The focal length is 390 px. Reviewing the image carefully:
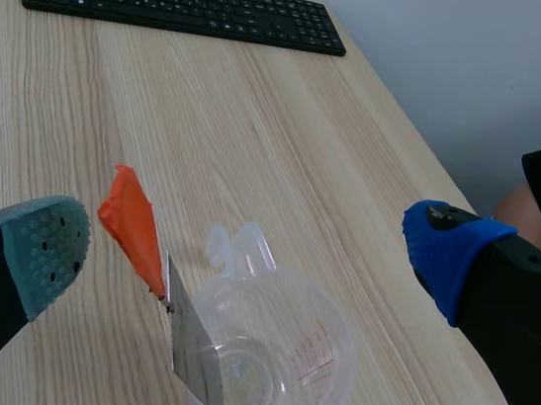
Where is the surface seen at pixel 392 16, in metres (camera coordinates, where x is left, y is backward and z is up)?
(-0.208, -0.651, 0.319)

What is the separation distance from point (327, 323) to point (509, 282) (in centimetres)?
25.3

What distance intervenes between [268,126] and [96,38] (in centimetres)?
20.6

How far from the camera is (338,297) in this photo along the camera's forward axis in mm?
332

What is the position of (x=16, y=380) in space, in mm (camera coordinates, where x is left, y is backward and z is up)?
(145, -222, -102)

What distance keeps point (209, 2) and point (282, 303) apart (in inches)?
16.09

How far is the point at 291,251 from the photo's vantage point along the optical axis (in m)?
0.343

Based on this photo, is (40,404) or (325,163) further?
(325,163)

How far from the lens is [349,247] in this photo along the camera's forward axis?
1.210 feet

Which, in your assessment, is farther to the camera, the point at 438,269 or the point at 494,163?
the point at 494,163

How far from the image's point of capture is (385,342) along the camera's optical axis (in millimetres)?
321

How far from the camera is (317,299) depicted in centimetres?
32.3

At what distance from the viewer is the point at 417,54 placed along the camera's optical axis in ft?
2.235

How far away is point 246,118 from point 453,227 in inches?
14.02

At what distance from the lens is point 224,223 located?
1.096 feet

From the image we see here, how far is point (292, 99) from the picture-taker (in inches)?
18.72

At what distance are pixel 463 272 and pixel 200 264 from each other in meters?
0.240

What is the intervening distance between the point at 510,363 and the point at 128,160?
0.320 m

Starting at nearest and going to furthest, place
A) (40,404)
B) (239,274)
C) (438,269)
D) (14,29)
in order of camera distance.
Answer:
(438,269), (40,404), (239,274), (14,29)

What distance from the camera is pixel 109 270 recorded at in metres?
0.277

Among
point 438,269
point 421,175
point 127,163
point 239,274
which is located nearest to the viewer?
point 438,269

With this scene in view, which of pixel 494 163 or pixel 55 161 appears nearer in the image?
pixel 55 161

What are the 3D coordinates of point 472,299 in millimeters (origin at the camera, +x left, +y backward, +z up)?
(-47, -88, -23)
